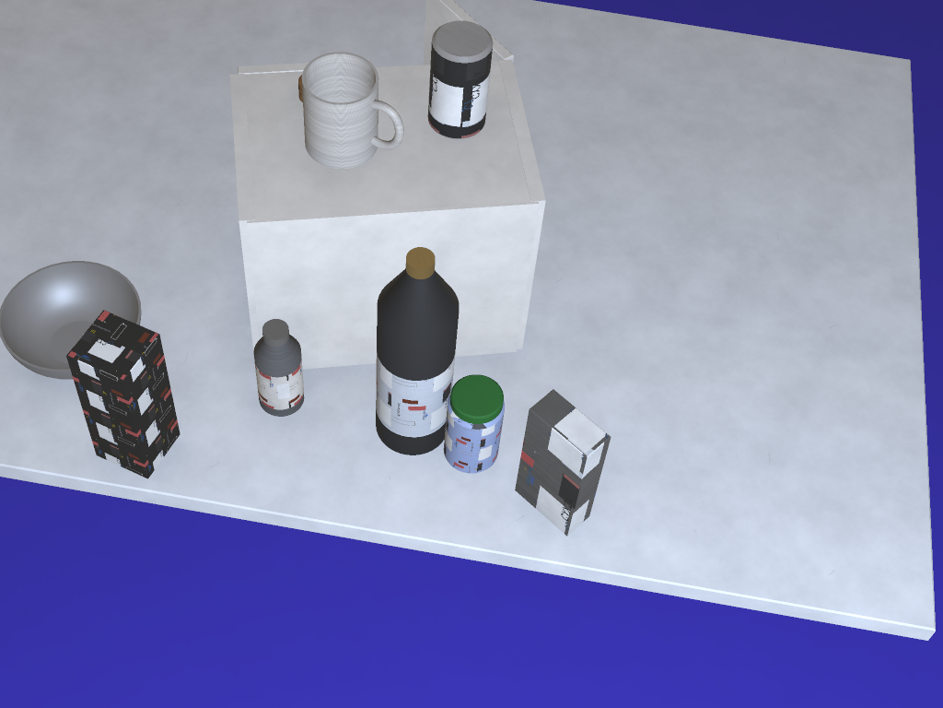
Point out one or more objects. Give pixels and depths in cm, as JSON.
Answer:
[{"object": "can", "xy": [459, 79], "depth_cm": 146.1}, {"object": "jar", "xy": [473, 423], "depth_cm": 151.4}]

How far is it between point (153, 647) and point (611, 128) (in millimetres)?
1090

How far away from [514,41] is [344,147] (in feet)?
2.171

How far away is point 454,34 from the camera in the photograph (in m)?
1.460

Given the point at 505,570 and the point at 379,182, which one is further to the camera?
the point at 505,570

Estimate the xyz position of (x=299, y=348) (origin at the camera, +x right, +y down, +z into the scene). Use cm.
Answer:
(-19.9, -0.6, 157.1)

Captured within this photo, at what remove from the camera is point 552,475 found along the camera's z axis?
1.500 metres

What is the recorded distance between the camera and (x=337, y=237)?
4.872ft

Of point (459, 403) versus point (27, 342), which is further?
point (27, 342)

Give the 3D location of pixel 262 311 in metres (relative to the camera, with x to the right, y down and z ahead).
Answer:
(-0.242, -0.050, 1.570)

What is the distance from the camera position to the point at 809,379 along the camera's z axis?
5.627ft

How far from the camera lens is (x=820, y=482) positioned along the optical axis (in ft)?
5.333

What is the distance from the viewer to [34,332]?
1.668m

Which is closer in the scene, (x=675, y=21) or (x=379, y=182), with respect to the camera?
(x=379, y=182)

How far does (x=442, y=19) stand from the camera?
1.696 metres

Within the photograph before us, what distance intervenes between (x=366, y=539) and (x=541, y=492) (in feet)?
0.694

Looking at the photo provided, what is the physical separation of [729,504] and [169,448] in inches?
26.10

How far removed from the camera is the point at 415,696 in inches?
84.84
